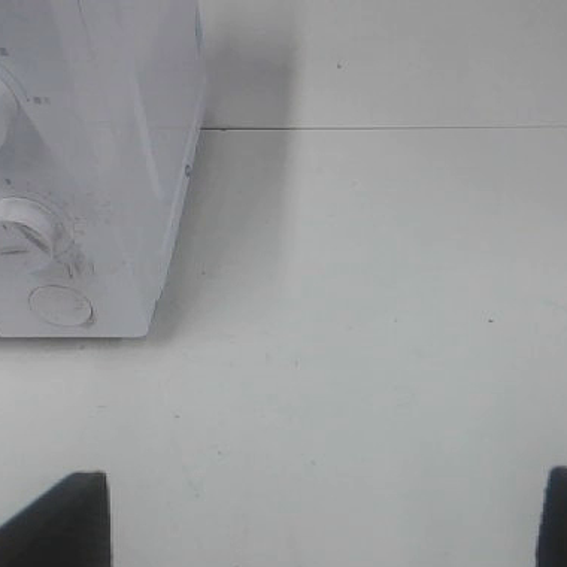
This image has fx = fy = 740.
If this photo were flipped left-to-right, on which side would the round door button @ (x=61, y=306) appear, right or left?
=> Right
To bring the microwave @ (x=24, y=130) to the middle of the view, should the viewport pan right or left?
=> Left
